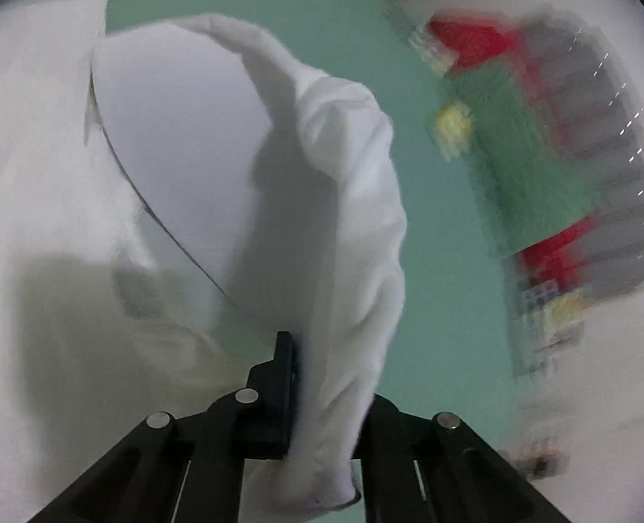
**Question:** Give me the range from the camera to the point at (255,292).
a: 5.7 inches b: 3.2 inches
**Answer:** a

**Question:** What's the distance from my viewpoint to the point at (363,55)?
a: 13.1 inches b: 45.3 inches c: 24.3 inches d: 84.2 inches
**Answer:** a

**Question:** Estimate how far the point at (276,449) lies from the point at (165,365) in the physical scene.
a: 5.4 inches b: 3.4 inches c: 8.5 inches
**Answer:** b

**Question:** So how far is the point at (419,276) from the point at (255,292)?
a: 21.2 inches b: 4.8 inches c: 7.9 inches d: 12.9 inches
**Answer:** c

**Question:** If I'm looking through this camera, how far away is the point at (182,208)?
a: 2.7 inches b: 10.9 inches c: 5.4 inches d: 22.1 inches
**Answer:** c

